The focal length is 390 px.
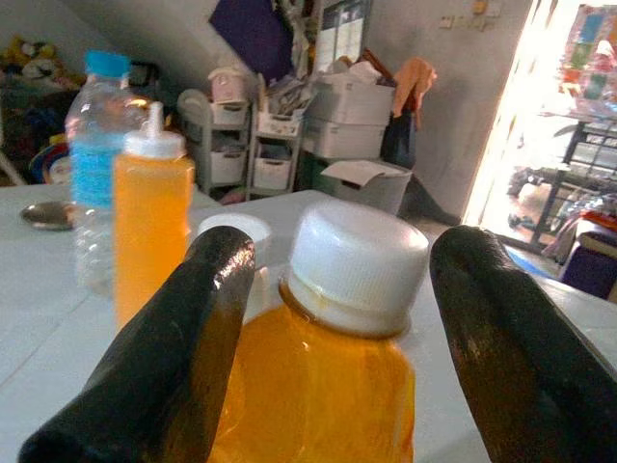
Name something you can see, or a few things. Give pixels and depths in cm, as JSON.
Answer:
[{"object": "orange juice bottle", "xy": [323, 387], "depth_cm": 8.5}]

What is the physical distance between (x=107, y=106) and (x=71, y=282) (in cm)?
17.8

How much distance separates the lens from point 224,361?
7.5cm

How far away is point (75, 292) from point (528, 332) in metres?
0.398

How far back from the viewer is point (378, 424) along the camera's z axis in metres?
0.087

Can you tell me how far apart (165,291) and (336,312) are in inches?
1.39

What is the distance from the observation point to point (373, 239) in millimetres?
82

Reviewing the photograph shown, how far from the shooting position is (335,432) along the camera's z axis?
0.283 ft

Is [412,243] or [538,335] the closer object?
[538,335]

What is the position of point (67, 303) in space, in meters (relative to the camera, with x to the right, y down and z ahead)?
(-0.217, 0.070, 0.349)

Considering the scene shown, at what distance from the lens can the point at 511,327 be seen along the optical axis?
0.064 metres

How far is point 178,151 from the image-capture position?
274 mm

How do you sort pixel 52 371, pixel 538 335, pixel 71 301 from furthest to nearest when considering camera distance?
1. pixel 71 301
2. pixel 52 371
3. pixel 538 335

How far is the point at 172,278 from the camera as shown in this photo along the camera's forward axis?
74 millimetres

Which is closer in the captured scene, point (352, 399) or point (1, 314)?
point (352, 399)

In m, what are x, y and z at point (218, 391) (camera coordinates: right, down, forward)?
(-0.017, 0.031, 0.073)

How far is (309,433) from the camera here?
0.285 ft
